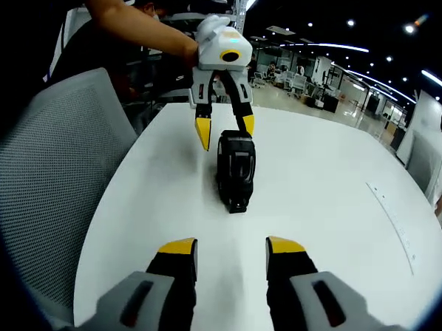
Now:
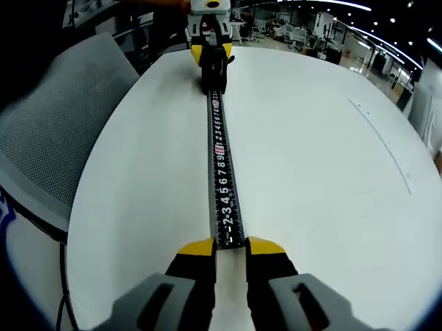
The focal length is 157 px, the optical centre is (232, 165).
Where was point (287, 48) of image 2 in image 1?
[286, 95]
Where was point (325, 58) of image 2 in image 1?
[323, 106]
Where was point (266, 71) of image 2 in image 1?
[286, 153]
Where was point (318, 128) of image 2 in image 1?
[345, 245]
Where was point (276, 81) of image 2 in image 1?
[300, 172]
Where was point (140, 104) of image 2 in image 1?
[136, 197]
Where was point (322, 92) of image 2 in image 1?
[344, 181]
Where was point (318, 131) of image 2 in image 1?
[345, 248]
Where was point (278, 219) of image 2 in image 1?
out of view
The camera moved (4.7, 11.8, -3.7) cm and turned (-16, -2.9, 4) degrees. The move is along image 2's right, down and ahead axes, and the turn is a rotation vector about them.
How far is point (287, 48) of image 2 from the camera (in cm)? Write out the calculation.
Match in image 1: (286, 95)
Lens distortion: too large to triangulate
Estimated depth ≈ 328.0 cm
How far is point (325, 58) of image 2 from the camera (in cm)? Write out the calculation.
Match in image 1: (323, 106)
Lens distortion: too large to triangulate
Estimated depth ≈ 295.3 cm
